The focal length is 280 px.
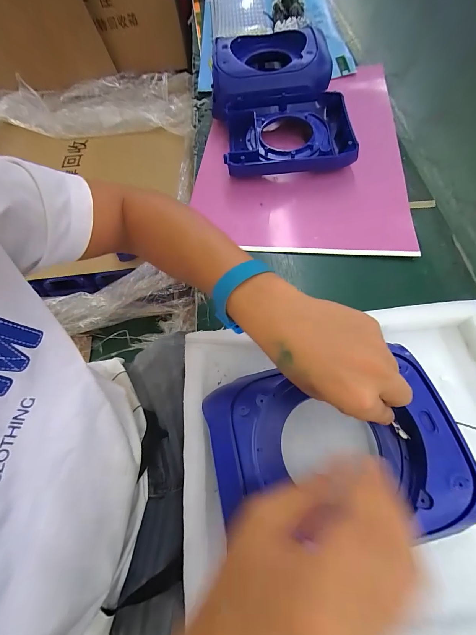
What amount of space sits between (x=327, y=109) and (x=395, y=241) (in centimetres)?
32.2

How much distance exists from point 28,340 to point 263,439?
0.238 m

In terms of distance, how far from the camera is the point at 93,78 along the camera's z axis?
57.83 inches

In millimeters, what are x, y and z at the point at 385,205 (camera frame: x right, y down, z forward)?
(243, -186, 445)

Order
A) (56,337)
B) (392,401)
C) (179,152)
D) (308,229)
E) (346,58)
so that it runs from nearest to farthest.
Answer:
(392,401), (56,337), (308,229), (346,58), (179,152)

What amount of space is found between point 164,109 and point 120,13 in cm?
55.8

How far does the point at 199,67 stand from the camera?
699 millimetres

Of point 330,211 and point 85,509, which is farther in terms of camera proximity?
point 330,211

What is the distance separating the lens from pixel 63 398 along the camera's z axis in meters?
0.307

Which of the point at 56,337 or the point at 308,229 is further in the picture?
the point at 308,229

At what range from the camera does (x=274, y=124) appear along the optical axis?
549mm

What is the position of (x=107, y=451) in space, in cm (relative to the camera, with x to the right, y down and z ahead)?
(-15.3, 15.4, 34.6)

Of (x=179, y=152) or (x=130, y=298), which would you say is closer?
(x=130, y=298)

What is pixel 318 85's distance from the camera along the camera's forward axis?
50.1 centimetres

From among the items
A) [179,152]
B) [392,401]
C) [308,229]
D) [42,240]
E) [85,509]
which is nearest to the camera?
[392,401]

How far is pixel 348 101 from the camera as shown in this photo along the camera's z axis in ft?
1.807

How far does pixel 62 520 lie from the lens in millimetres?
303

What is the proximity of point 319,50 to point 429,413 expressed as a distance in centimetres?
63.6

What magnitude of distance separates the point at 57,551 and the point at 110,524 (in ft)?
0.188

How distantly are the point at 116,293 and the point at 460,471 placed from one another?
0.894 metres

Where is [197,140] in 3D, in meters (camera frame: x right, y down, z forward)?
(-0.084, -0.377, 0.569)

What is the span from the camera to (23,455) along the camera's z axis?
282 millimetres

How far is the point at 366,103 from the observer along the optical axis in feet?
1.777
